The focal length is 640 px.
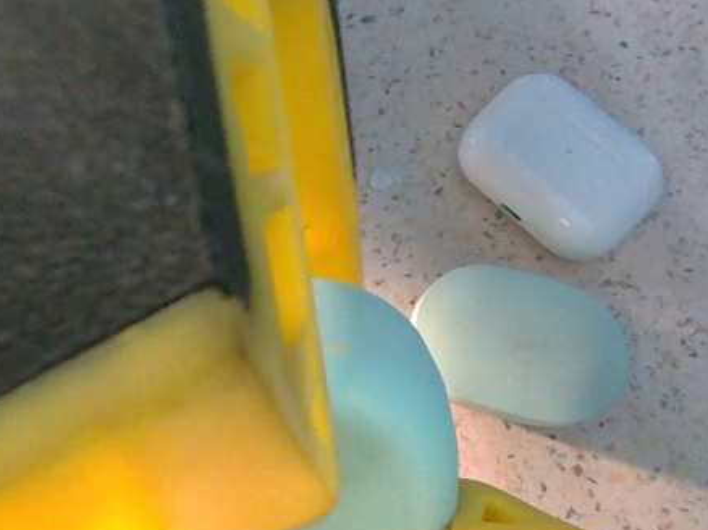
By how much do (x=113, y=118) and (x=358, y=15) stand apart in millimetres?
217

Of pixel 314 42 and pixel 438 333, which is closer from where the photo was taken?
pixel 314 42

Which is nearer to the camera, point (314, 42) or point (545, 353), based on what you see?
point (314, 42)

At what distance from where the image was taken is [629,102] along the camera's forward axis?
23.0 cm

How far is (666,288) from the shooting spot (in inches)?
8.28

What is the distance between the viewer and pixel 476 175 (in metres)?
0.21

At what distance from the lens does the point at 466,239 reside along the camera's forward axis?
8.36 inches

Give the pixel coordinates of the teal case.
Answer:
(341, 430)

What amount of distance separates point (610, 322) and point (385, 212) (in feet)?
0.25

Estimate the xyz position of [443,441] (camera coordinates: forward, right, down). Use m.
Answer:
(0.074, 0.010, 0.021)

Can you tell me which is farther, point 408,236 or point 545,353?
point 408,236

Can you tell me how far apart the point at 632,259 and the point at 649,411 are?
0.05 metres

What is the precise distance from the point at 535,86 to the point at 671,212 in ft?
0.20

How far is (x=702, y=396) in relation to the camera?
0.658 ft

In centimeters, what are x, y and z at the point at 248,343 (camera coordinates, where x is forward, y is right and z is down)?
(4.1, -0.7, 0.5)

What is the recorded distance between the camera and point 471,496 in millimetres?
82

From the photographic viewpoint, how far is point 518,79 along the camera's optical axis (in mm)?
211

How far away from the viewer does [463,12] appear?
0.782 ft
